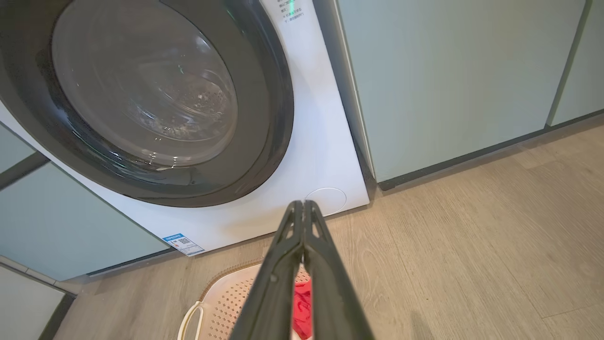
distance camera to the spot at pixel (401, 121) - 19 inches
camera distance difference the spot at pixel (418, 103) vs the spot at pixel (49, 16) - 6 inches
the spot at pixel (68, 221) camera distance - 24 inches
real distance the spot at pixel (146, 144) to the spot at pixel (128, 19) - 9 inches
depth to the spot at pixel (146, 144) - 19 inches
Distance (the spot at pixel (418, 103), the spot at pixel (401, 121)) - 2 inches
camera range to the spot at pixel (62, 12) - 12 inches
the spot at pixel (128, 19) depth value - 13 inches
